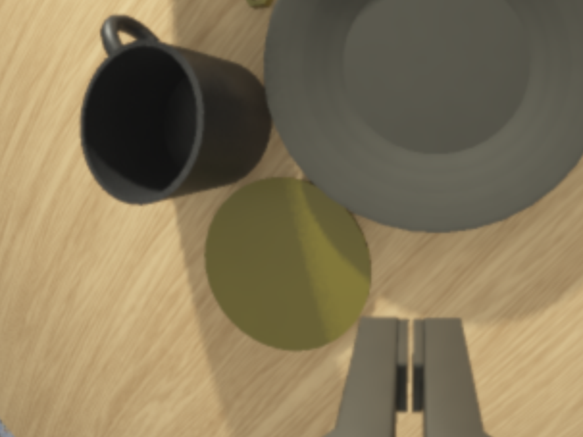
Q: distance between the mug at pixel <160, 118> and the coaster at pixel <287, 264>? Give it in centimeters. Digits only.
11.9
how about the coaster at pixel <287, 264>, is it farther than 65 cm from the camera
no
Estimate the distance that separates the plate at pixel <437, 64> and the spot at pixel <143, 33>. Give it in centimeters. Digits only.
16.7
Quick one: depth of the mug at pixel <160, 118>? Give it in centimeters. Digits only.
28.6
